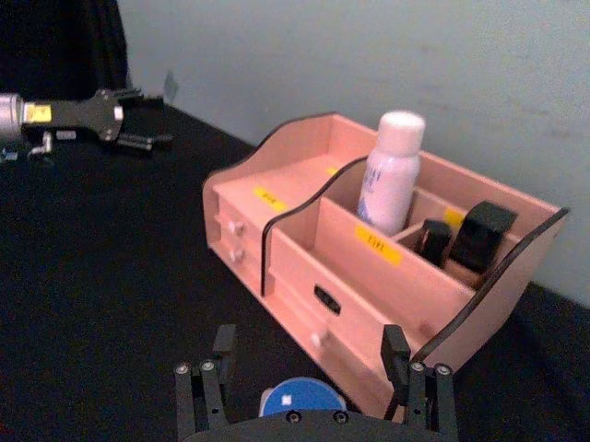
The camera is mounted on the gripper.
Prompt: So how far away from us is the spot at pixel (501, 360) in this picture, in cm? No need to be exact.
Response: Approximately 33 centimetres.

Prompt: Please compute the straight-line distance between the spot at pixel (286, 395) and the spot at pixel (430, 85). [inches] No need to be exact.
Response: Close to 15 inches.

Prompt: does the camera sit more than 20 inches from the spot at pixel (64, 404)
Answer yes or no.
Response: No

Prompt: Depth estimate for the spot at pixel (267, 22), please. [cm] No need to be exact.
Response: It's 57 centimetres away.

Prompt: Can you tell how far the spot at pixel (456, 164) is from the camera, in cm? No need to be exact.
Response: That's 44 centimetres.

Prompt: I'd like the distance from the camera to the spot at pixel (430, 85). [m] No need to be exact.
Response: Estimated at 0.43 metres.

